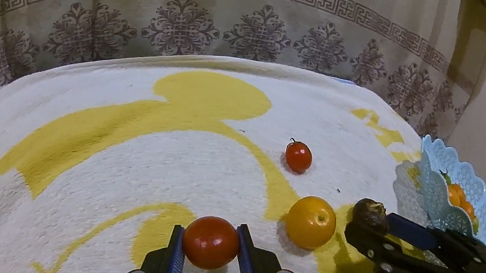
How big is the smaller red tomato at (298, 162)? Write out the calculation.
Physical size ≈ 3.0 cm
Edge pixels: (298, 141), (298, 174)
Size in the image = 174 - 141 = 33 px
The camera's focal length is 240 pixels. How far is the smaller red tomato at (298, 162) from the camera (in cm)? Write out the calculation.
Distance from the camera = focal length · physical size / size in the image = 240 · 3.0 / 33 = 21.8 cm
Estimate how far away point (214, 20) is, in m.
0.37
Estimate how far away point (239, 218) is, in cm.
17.2
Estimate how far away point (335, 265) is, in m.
0.15
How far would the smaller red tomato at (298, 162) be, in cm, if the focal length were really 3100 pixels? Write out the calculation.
Distance from the camera = focal length · physical size / size in the image = 3100 · 3.0 / 33 = 281.8 cm
